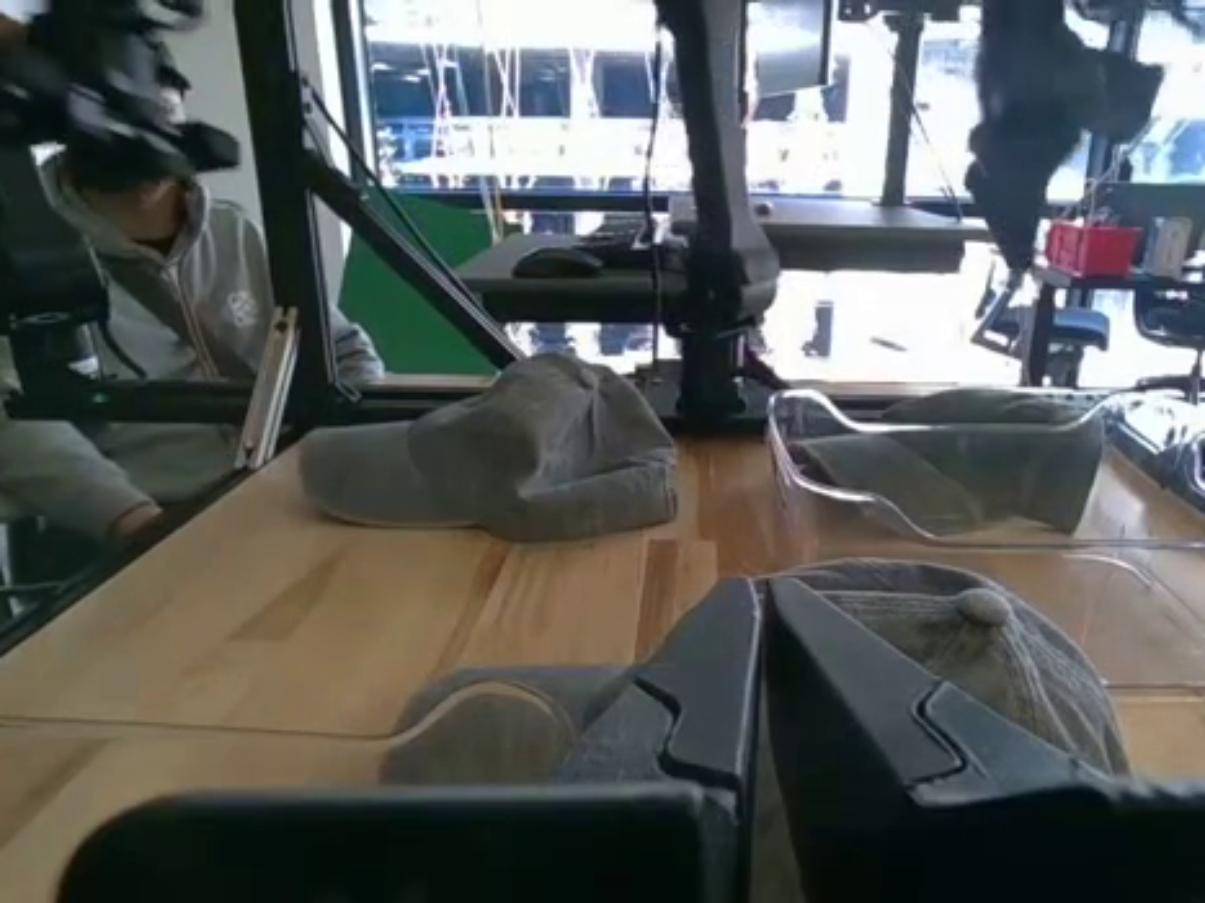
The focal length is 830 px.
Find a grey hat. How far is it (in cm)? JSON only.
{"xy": [535, 463], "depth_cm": 55.9}
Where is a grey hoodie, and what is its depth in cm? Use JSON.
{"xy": [83, 473], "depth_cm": 104.2}
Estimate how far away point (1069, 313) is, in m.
3.130
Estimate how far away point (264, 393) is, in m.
0.707
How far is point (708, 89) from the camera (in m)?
0.664
